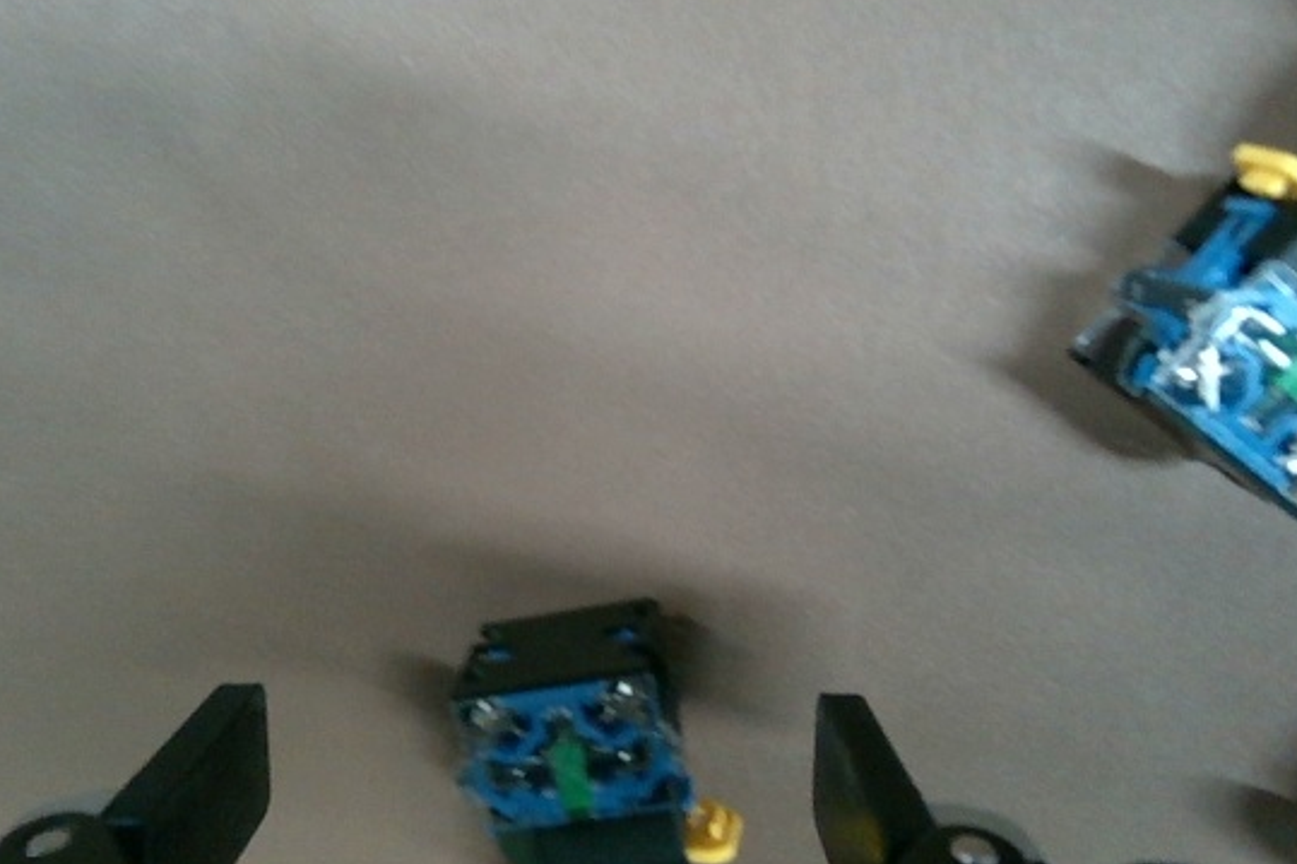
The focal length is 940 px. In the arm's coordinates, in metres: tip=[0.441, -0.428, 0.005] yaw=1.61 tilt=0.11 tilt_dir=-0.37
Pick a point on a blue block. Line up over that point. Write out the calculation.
Blue block: pixel (566, 744)
Spot straight below the gripper: (543, 748)
Gap right in the picture ≈ 0.005 m
Gap up in the picture ≈ 0.011 m
Picture right, in the arm's axes = (cos(yaw), sin(yaw)) = (cos(1.61), sin(1.61)) = (-0.039, 0.999)
Picture up, in the arm's axes = (-sin(yaw), cos(yaw)) = (-0.999, -0.039)
Move = gap right · picture right + gap up · picture up = 0.005 · (-0.039, 0.999) + 0.011 · (-0.999, -0.039) = (-0.011, 0.005) m
New position = tip + move = (0.441, -0.428) + (-0.011, 0.005) = (0.430, -0.423) m
Distance to move = √((-0.011)² + 0.005²) = 0.012 m
Already lined up (within 0.02 m)? 0.012 < 0.02, so yes
